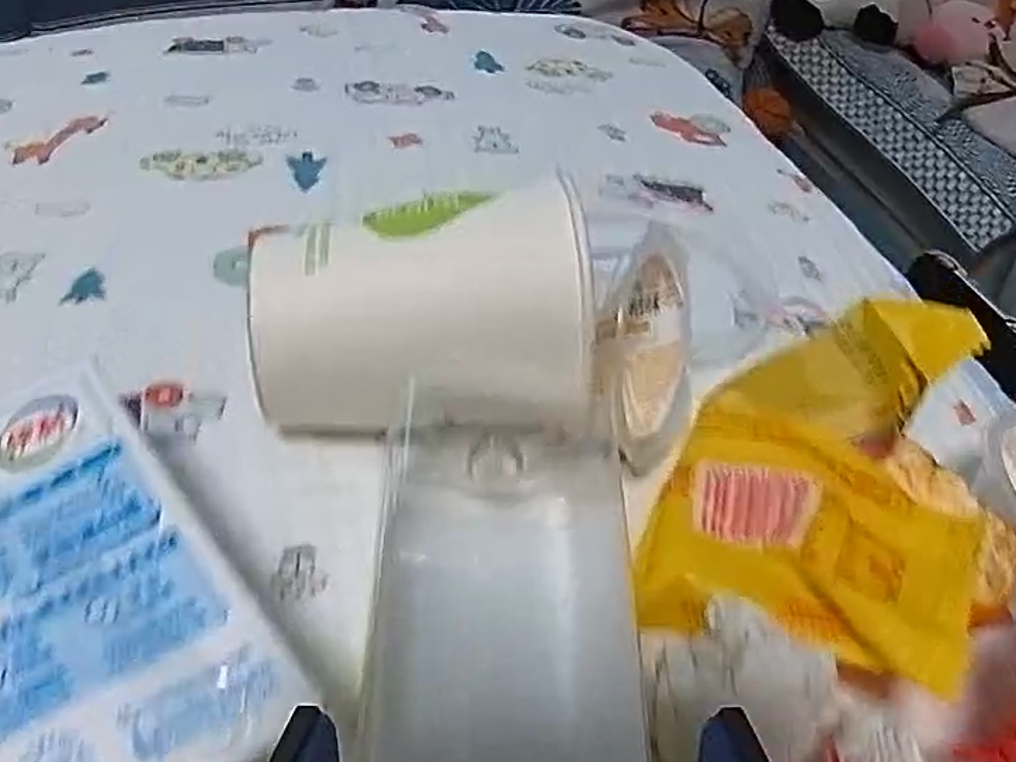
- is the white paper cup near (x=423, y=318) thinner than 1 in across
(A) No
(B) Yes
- A
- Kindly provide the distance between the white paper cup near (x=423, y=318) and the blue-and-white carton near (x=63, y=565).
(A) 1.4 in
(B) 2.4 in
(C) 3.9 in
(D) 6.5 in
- C
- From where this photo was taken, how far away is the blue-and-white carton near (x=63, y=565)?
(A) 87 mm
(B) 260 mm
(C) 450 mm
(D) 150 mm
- D
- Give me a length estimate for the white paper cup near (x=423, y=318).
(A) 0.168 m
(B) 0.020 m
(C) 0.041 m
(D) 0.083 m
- D
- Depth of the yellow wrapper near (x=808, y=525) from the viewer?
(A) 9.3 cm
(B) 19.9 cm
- B
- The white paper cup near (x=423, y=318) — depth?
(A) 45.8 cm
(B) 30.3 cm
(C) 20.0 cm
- C
